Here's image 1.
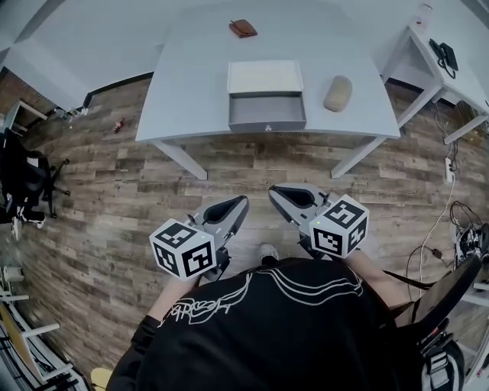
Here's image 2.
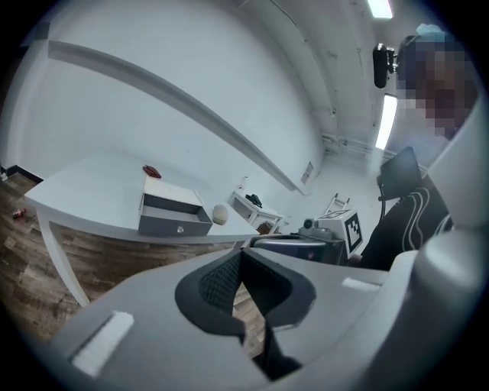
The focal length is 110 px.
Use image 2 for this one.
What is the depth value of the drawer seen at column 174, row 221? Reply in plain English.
1.0 ft or so.
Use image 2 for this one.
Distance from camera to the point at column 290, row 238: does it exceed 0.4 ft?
yes
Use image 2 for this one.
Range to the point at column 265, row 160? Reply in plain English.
It's roughly 6.1 ft from the lens.
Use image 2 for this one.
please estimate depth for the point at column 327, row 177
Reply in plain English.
About 10.1 ft.
